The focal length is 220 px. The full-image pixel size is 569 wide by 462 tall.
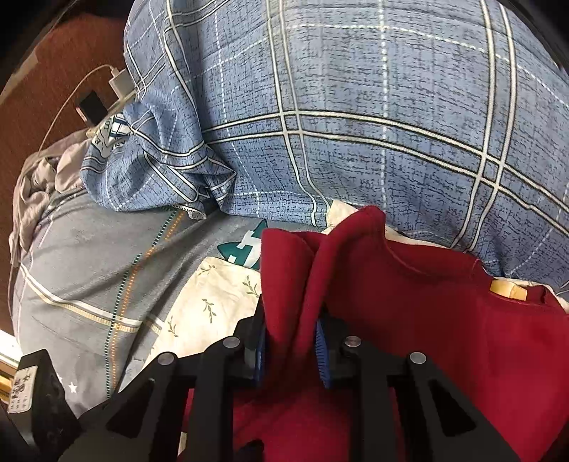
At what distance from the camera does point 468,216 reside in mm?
115

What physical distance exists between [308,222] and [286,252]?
131 millimetres

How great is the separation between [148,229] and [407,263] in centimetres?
26.4

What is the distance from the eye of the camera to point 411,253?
140 millimetres

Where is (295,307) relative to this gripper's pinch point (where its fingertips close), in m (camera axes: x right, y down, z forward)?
(0.002, -0.008, -0.037)

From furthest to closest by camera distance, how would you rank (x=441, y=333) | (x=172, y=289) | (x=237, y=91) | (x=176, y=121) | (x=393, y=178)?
1. (x=172, y=289)
2. (x=176, y=121)
3. (x=237, y=91)
4. (x=393, y=178)
5. (x=441, y=333)

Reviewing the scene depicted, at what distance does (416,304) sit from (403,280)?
0.02 m

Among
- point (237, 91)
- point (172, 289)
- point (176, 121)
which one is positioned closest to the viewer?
point (237, 91)

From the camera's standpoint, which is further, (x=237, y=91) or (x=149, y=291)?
(x=149, y=291)

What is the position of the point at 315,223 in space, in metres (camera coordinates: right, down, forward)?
(0.027, -0.020, 0.221)

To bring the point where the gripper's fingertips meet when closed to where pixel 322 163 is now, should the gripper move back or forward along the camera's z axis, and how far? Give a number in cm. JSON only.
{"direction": "forward", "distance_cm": 2.7}

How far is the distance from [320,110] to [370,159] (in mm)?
48

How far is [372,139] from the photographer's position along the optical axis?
4.92 inches

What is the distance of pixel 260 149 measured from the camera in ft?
0.60

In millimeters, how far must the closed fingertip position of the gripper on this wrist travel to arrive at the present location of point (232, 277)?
95

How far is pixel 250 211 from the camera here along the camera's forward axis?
0.844 ft

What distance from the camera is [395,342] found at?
11.1cm

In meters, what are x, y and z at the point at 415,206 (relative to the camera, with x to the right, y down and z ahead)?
(0.092, -0.026, 0.139)

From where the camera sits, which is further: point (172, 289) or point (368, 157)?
point (172, 289)

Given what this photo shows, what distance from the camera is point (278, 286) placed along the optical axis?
0.307 feet

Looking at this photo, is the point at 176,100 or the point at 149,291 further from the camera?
the point at 149,291

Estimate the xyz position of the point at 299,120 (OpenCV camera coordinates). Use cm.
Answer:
(0.8, -9.0, 14.3)

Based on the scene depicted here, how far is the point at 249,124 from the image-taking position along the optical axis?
17.4cm

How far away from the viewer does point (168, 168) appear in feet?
0.72

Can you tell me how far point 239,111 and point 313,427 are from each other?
0.25m

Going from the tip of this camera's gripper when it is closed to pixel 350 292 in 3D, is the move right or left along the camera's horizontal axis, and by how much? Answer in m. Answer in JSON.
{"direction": "right", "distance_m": 0.035}

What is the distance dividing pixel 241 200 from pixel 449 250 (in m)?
0.23
